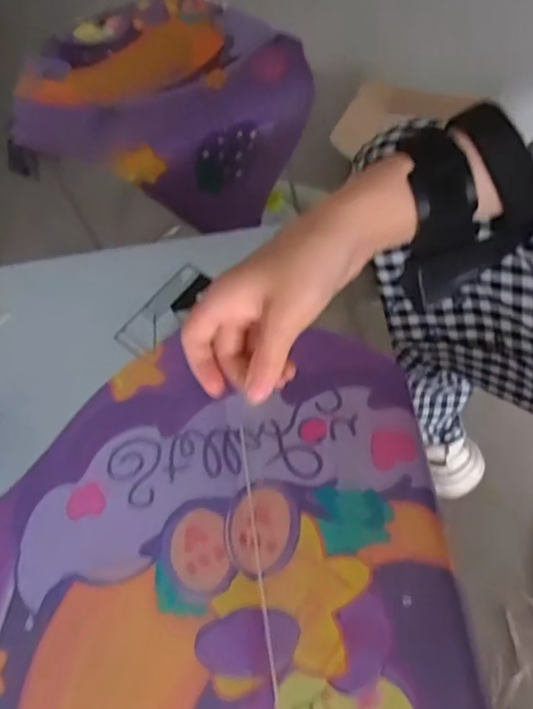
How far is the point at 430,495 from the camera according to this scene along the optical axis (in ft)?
1.31

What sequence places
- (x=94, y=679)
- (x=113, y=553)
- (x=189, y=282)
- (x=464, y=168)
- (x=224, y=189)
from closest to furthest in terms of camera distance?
1. (x=464, y=168)
2. (x=94, y=679)
3. (x=113, y=553)
4. (x=189, y=282)
5. (x=224, y=189)

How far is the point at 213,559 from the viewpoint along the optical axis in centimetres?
39.5

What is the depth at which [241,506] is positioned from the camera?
0.41 metres

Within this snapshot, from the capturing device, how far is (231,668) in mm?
360

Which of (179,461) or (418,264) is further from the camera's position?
(179,461)

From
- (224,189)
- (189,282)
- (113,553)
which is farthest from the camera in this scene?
(224,189)

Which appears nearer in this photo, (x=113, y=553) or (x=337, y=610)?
(x=337, y=610)

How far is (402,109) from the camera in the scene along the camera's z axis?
1343 millimetres

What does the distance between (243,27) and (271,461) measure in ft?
2.12

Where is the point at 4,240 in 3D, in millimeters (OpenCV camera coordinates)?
(-541, -234, 1280)

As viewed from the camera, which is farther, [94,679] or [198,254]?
[198,254]

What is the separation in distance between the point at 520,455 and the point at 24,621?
66.1cm

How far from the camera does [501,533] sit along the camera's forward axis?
798 mm

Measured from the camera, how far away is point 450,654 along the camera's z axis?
34.9 cm

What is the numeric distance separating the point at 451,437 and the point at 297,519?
15.44 inches

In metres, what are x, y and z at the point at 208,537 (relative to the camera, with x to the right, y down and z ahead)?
(-0.039, 0.126, 0.403)

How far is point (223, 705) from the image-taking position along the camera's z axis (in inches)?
13.76

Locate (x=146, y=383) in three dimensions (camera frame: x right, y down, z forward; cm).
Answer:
(-9.4, 2.4, 47.4)

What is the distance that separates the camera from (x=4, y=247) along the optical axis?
4.231ft

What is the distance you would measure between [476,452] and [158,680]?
0.54 meters

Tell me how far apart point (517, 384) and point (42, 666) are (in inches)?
16.08

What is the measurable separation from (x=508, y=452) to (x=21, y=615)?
0.65 meters
